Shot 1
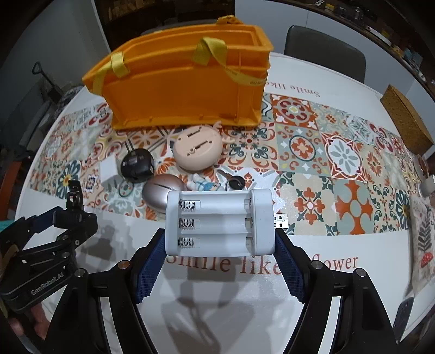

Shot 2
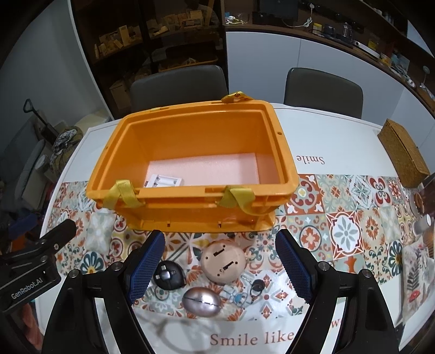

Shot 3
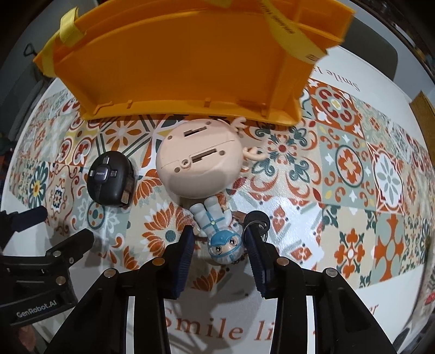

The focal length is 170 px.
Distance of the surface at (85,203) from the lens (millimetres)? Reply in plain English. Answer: It's about 146 millimeters away.
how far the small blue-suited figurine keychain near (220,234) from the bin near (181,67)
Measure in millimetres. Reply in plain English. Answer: It's about 137 millimeters.
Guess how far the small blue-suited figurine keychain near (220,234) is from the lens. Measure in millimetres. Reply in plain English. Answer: 112 millimeters from the camera.
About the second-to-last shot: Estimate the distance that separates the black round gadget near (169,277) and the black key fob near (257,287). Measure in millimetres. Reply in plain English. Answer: I get 146 millimeters.
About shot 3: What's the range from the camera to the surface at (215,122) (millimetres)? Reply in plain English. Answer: I'd estimate 129 millimeters.
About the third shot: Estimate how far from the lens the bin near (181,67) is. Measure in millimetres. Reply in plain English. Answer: Its depth is about 113 millimeters.
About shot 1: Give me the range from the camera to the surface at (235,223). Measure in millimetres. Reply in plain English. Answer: About 112 millimeters.
